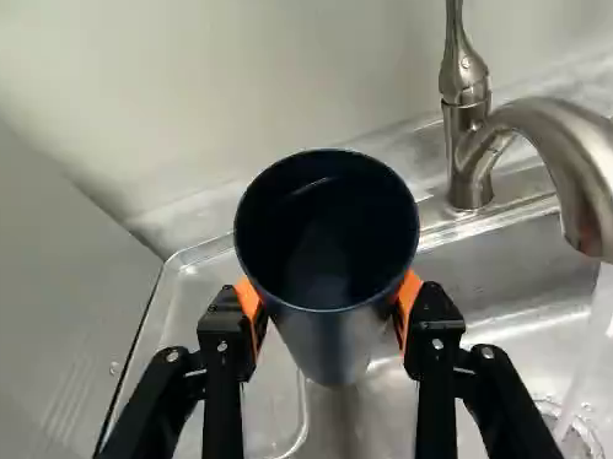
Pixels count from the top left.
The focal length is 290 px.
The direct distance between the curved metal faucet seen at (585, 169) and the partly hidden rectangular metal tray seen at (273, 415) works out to 32 cm.
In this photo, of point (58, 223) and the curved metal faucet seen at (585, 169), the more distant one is point (58, 223).
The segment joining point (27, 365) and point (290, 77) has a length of 41 cm.
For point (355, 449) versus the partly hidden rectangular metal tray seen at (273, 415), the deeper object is point (355, 449).
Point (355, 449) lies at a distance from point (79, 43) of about 61 cm.
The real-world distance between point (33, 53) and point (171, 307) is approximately 36 cm.
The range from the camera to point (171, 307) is 47 cm.
